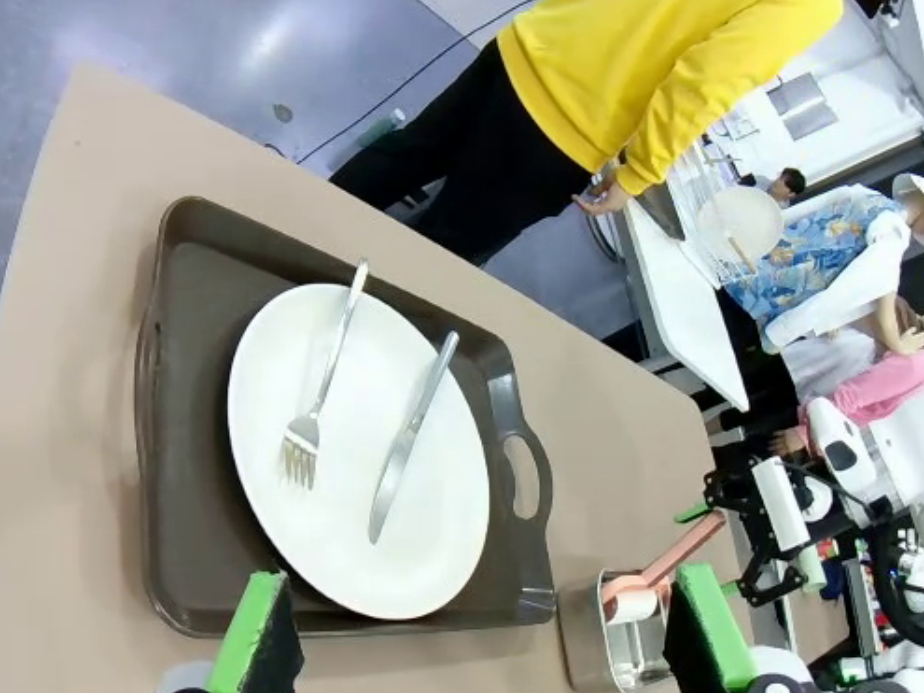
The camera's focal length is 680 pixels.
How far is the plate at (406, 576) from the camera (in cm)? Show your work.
Physical span ≈ 25.2 cm
Opposite edges: (280, 296), (436, 609)
Apparent span = sqrt((436 - 280)^2 + (609 - 296)^2) = 350 px
Depth = focal length * physical span / apparent span = 680 * 25.2 / 350 = 49.0 cm
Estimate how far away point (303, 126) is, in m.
1.963
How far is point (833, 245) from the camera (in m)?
1.954
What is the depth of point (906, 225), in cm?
175.5
